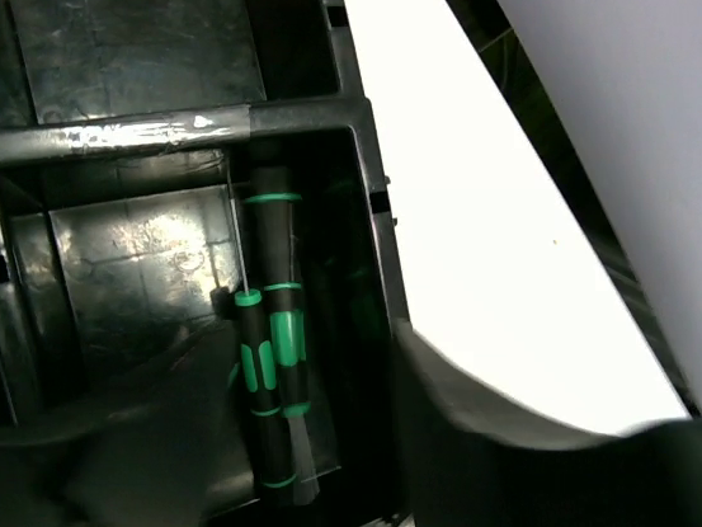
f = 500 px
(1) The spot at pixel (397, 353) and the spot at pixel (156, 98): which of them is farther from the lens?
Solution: The spot at pixel (156, 98).
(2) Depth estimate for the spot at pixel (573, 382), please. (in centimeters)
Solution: 30.3 centimetres.
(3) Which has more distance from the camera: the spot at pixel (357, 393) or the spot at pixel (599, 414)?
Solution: The spot at pixel (599, 414).
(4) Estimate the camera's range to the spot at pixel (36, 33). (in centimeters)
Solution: 20.0 centimetres.
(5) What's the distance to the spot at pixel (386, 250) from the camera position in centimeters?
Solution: 16.5 centimetres.
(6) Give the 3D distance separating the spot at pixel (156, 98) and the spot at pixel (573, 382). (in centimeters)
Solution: 27.7 centimetres.
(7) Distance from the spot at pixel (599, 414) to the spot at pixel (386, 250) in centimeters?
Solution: 22.6 centimetres.
